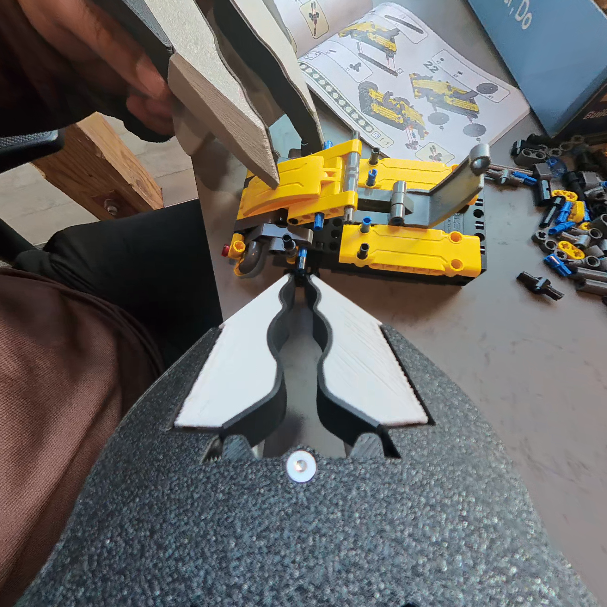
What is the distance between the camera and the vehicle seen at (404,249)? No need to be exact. Approximately 5 in.
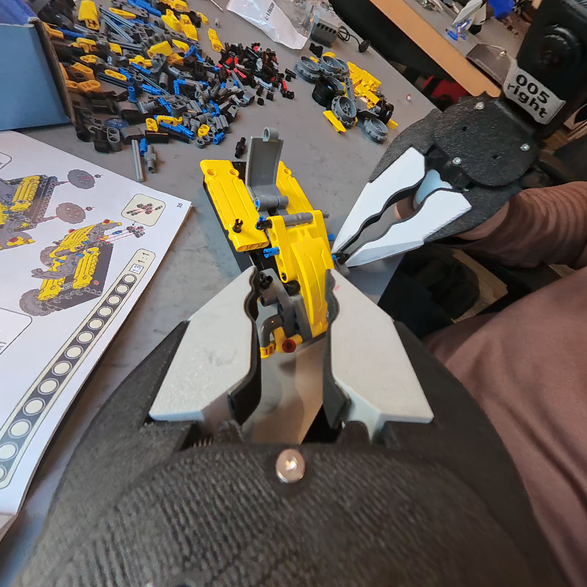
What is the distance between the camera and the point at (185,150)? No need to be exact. Approximately 8 in.
